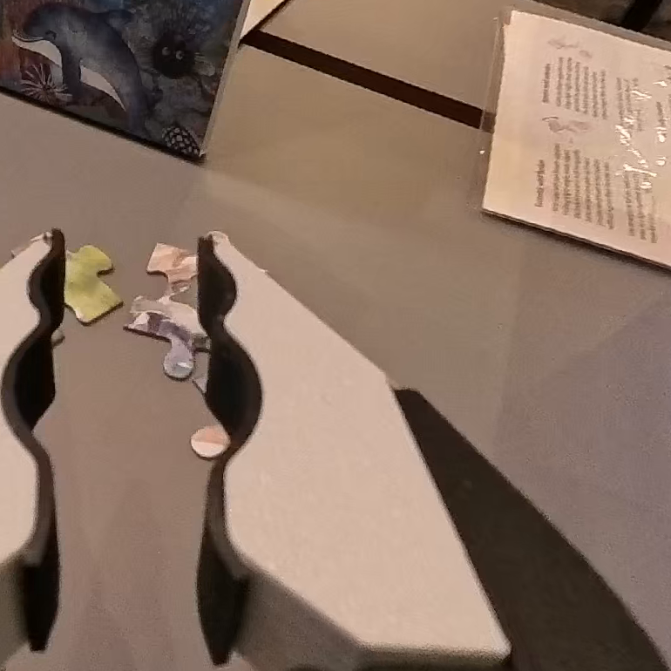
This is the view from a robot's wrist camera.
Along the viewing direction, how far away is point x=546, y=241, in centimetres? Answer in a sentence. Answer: Seen from the camera, point x=546, y=241 lies at a depth of 33.9 cm.
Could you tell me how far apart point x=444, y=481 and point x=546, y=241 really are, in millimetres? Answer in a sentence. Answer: Measured point to point, point x=444, y=481 and point x=546, y=241 are 268 mm apart.
